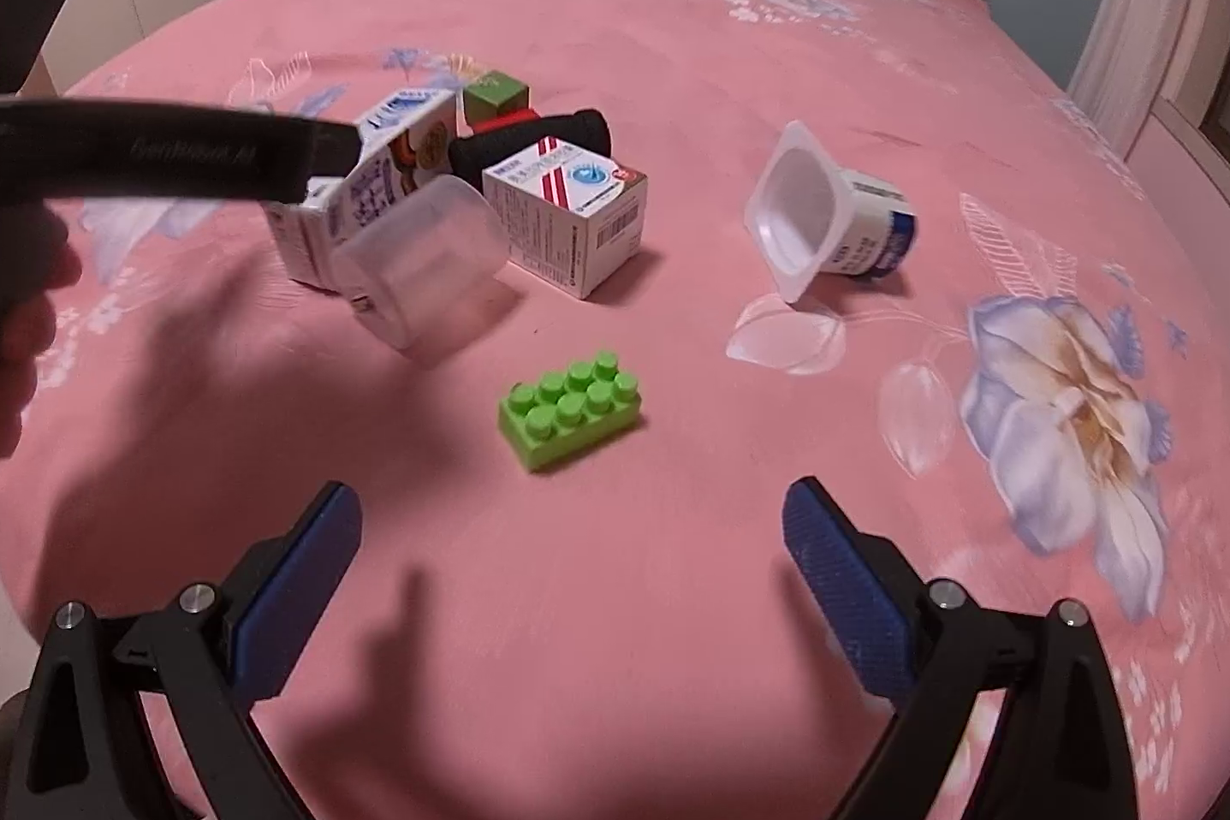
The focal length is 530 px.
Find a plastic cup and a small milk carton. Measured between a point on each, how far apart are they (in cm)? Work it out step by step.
Plastic cup: at (412, 262), depth ≈ 18.9 cm
Small milk carton: at (569, 208), depth ≈ 19.3 cm
Offset across the image ≈ 6.2 cm
Depth offset = 19.3 - 18.9 = 0.4 cm
Distance = sqrt(offset across the image^2 + depth offset^2) = sqrt(6.2^2 + 0.4^2) = 6.2 cm
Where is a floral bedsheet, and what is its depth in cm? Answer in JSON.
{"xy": [584, 675], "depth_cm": 11.4}
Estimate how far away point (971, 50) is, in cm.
61.1
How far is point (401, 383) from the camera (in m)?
0.184
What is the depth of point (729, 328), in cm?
20.9
